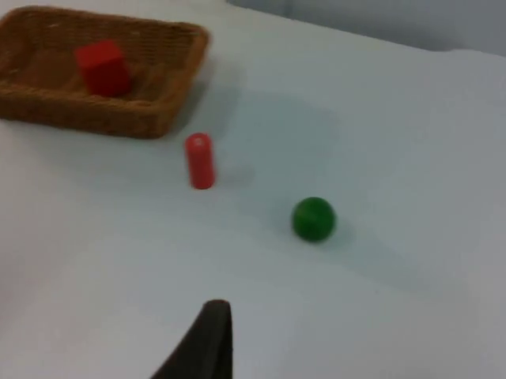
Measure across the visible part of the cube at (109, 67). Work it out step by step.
Physical span ≈ 5.3 cm
Endpoints: (82, 77), (125, 62)
Span in pixels = √((125 − 82)² + (77 − 62)²) = 46 px
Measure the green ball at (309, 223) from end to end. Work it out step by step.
Physical span ≈ 4.3 cm
Endpoints: (298, 235), (329, 204)
Span in pixels = √((329 − 298)² + (235 − 204)²) = 44 px
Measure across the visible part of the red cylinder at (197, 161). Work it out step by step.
Physical span ≈ 2.6 cm
Endpoints: (188, 162), (213, 160)
Span in pixels = √((213 − 188)² + (162 − 160)²) = 25 px
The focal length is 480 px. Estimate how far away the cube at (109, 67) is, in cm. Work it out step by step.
Distance from the camera = focal length × physical span ÷ span in pixels = 480 × 5.3 ÷ 46 = 55.3 cm
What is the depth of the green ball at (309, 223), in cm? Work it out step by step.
Distance from the camera = focal length × physical span ÷ span in pixels = 480 × 4.3 ÷ 44 = 46.9 cm
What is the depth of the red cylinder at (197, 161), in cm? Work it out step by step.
Distance from the camera = focal length × physical span ÷ span in pixels = 480 × 2.6 ÷ 25 = 49.9 cm
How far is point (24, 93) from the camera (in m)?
0.541
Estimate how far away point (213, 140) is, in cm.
58.5
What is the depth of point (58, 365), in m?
0.406
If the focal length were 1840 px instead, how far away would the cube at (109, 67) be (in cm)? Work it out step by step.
Distance from the camera = focal length × physical span ÷ span in pixels = 1840 × 5.3 ÷ 46 = 212.0 cm
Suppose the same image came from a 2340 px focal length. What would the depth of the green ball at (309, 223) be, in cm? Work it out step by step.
Distance from the camera = focal length × physical span ÷ span in pixels = 2340 × 4.3 ÷ 44 = 228.7 cm
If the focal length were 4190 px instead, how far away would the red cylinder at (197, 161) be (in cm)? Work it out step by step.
Distance from the camera = focal length × physical span ÷ span in pixels = 4190 × 2.6 ÷ 25 = 435.8 cm
